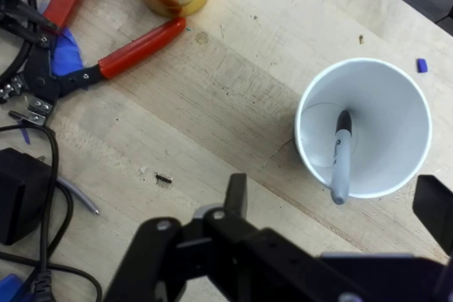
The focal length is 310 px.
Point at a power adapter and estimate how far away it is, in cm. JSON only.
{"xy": [24, 172], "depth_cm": 24.3}
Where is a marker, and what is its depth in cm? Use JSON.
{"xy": [340, 184], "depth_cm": 17.9}
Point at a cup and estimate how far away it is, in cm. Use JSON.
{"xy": [363, 86], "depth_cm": 23.5}
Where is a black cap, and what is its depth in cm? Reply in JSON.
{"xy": [344, 119], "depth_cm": 26.2}
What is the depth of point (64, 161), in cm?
28.6
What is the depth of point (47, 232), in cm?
27.8
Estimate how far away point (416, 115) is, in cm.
20.8
